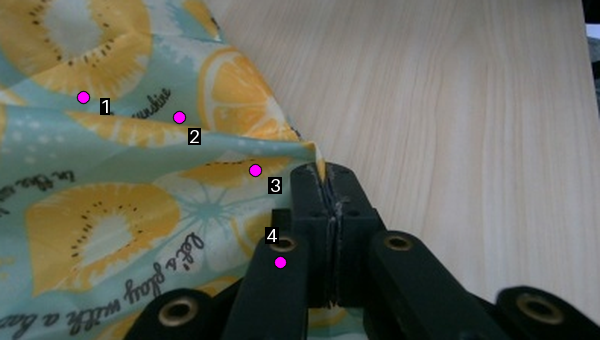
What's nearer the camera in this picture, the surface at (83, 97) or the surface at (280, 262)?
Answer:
the surface at (280, 262)
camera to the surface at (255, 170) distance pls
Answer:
13.6 cm
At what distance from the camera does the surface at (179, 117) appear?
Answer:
16.2 cm
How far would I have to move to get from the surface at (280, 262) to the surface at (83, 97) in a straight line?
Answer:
15.2 cm
